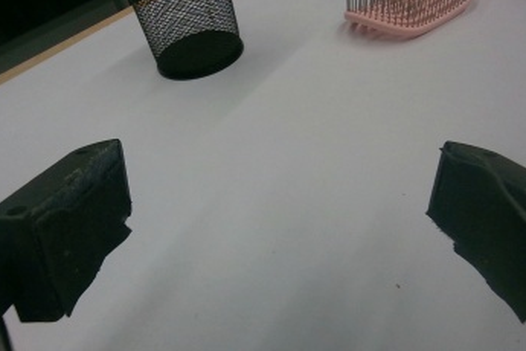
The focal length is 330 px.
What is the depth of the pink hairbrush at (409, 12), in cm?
27.2
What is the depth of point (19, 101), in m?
0.319
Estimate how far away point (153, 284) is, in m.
0.149
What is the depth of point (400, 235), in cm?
14.5
